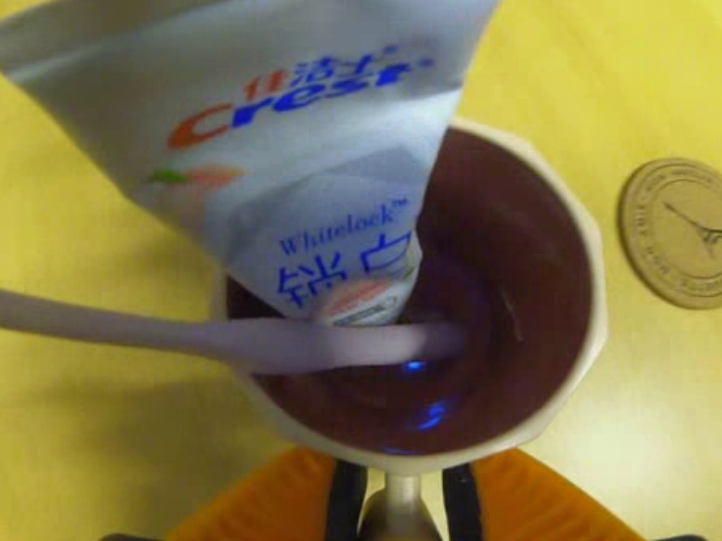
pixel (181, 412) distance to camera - 20.8 centimeters
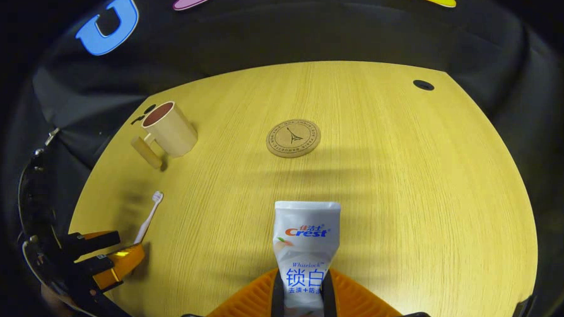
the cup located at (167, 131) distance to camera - 33.2 centimeters
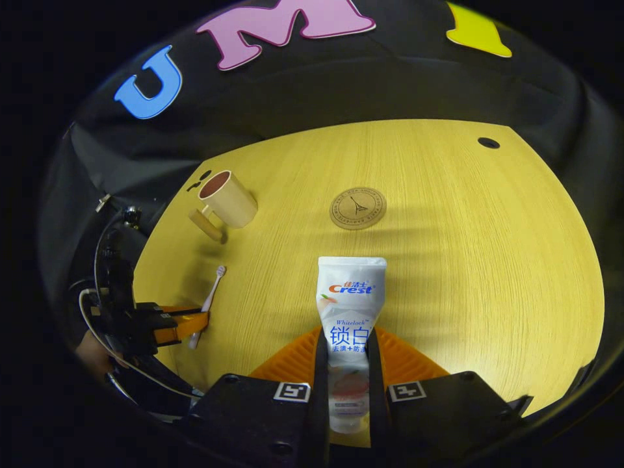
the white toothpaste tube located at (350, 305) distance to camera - 12.7 centimeters
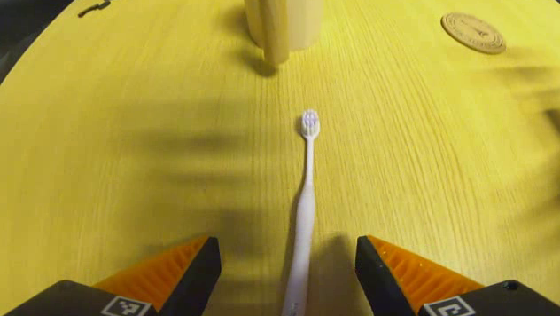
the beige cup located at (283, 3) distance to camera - 16.3 centimeters
